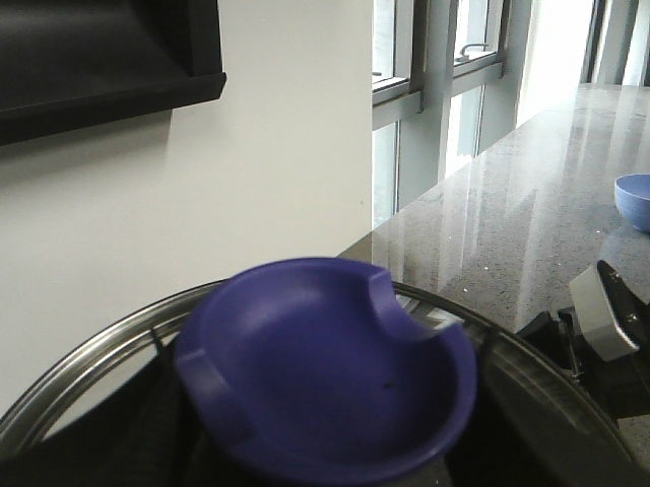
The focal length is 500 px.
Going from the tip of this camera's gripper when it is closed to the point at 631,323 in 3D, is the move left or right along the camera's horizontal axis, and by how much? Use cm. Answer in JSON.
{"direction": "right", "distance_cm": 19.8}

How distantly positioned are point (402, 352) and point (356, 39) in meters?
0.701

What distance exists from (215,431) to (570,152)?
141.7 centimetres

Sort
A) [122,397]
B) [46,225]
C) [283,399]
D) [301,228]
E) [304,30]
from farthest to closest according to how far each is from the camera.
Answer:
1. [301,228]
2. [304,30]
3. [46,225]
4. [283,399]
5. [122,397]

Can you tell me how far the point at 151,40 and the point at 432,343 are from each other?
0.390m

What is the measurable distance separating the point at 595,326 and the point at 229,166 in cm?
39.8

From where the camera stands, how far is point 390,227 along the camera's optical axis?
3.031 ft

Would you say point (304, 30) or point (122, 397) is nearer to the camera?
point (122, 397)

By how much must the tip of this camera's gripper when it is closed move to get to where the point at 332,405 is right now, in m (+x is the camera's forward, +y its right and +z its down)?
(-0.011, 0.002, 0.005)

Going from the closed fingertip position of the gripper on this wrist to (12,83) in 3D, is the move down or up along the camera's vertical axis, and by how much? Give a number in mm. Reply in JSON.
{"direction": "up", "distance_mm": 122}

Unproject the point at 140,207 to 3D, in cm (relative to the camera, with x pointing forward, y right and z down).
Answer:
(48.3, -17.8, -1.5)

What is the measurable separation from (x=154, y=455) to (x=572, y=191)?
111.9 centimetres

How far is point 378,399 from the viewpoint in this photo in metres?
0.106

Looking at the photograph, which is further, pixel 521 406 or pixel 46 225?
pixel 46 225

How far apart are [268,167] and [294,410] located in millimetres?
547

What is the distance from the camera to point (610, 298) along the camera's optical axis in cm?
34.2

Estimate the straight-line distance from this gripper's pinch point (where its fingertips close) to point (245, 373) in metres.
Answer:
0.018

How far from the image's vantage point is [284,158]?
0.660 meters

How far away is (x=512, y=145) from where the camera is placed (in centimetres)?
141.2

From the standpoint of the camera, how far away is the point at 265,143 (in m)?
0.621

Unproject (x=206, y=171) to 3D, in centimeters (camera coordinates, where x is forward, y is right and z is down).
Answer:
(54.8, -13.0, -5.6)

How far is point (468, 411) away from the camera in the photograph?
0.097 m

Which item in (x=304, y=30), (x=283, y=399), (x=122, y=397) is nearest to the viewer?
(x=122, y=397)

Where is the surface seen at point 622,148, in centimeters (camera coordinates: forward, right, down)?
(135.2, 79.2, -20.0)

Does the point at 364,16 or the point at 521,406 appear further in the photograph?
the point at 364,16

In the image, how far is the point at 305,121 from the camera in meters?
0.681

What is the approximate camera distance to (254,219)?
63.3 centimetres
